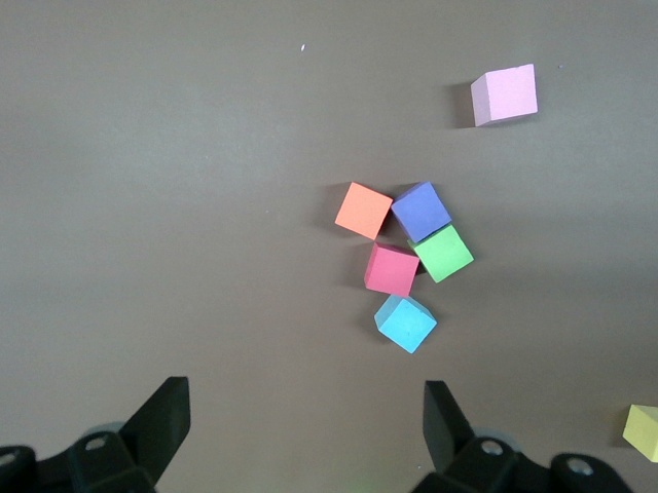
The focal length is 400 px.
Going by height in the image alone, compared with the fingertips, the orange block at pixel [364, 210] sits higher.
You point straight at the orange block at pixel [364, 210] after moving 2.1 inches to the right and 3.3 inches up.
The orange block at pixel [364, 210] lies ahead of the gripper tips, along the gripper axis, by 14.8 inches.
